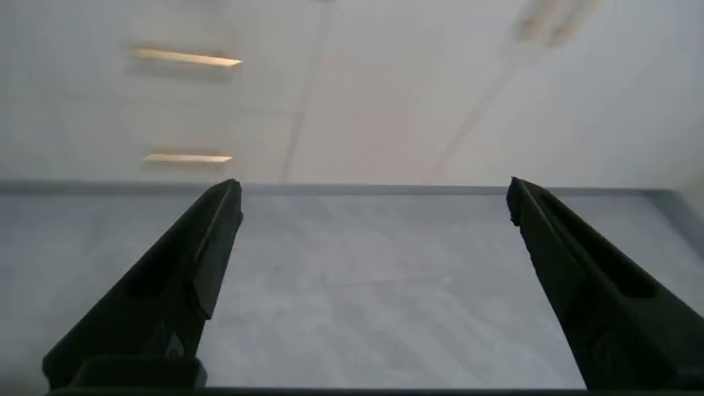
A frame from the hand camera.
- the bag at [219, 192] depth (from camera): not in frame
- the grey floor at [363, 279] distance from viewpoint: 894 millimetres
- measured distance the point at [658, 26] to the point at [312, 76]: 712 millimetres
